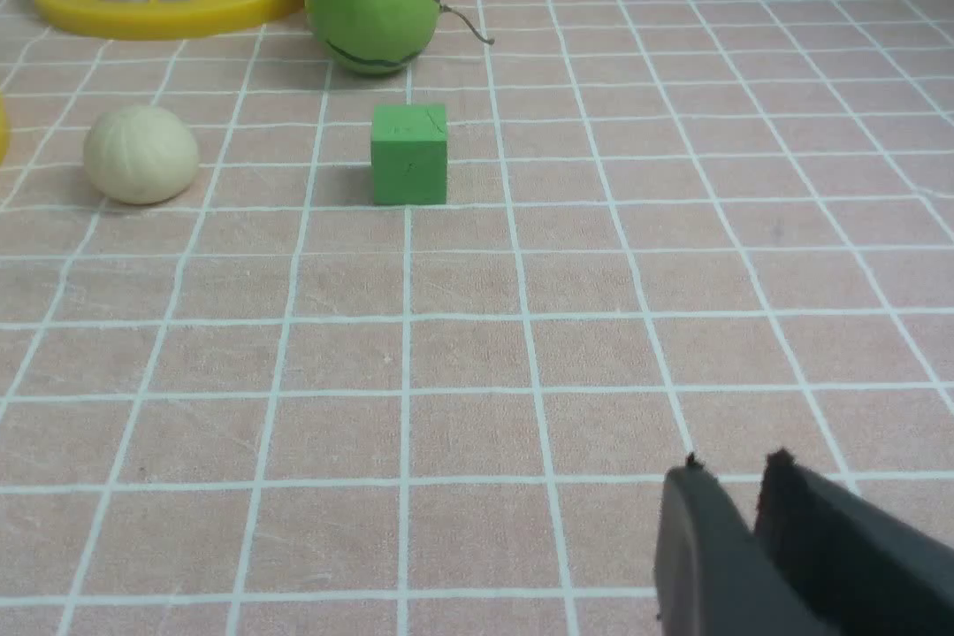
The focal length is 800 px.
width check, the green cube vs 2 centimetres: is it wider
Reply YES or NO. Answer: YES
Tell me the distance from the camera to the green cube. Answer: 36.5 centimetres
